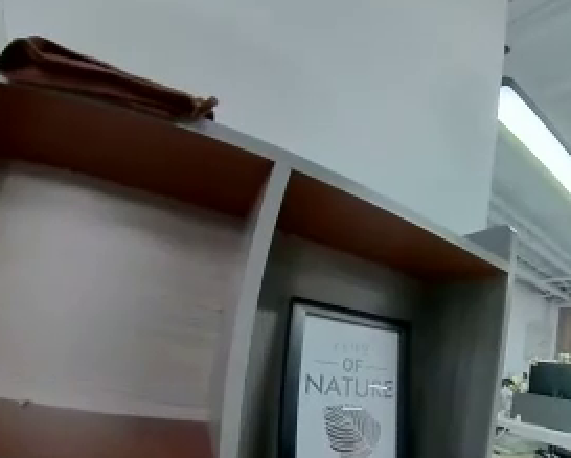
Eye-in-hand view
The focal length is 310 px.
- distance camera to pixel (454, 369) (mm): 304
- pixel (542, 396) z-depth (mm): 1598
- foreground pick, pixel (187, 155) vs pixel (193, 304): pixel (187, 155)
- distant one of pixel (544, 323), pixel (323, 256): pixel (544, 323)
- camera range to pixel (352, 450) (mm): 277
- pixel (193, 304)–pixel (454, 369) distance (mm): 294
